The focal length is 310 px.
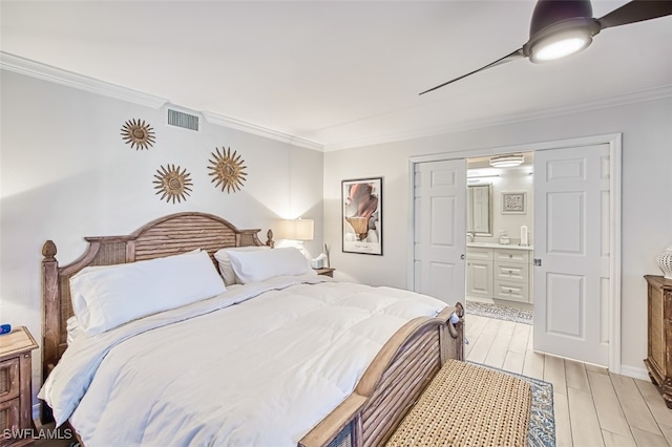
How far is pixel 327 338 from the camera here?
164 centimetres

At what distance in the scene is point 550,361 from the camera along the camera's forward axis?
10.0 ft

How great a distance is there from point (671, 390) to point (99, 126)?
4.76 metres

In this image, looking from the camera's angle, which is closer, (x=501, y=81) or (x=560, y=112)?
(x=501, y=81)

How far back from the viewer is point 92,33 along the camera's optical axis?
71.4 inches

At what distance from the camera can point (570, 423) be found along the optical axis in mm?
2148

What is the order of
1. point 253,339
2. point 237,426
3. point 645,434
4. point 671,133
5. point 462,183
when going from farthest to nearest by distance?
point 462,183 → point 671,133 → point 645,434 → point 253,339 → point 237,426

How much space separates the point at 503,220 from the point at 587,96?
293 centimetres

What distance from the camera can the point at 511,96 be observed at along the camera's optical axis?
2736mm

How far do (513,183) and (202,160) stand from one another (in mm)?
4856

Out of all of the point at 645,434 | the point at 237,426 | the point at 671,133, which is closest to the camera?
the point at 237,426

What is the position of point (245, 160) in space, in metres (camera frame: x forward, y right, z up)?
(3.59, -1.04, 0.73)

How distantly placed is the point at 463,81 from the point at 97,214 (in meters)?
3.06

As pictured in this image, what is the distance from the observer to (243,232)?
11.5 ft

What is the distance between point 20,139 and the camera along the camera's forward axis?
211cm

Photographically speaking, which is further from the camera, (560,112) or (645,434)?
(560,112)

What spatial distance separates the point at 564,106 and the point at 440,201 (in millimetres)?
1492

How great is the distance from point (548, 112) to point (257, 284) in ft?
10.5

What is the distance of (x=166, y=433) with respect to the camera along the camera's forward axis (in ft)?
3.73

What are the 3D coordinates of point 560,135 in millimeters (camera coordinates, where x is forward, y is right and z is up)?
(3053, 2189, 856)

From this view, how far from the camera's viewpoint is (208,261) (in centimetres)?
259

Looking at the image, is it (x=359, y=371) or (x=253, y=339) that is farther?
(x=253, y=339)

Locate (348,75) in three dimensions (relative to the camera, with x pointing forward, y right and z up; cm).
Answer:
(233, 9, 111)
